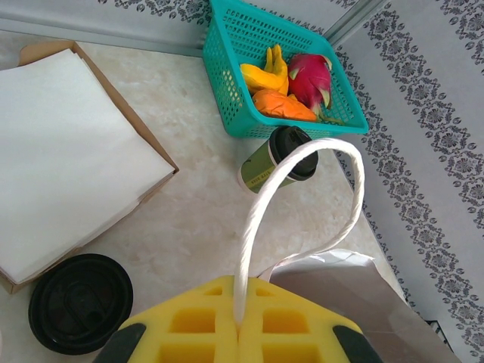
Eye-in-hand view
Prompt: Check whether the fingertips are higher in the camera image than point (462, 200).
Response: no

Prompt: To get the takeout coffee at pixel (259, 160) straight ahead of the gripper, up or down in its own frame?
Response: down

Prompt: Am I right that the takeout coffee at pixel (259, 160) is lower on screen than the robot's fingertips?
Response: no

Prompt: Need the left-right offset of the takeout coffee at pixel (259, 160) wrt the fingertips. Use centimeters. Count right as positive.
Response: +3.0

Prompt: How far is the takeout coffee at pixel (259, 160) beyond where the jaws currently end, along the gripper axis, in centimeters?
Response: 35.7

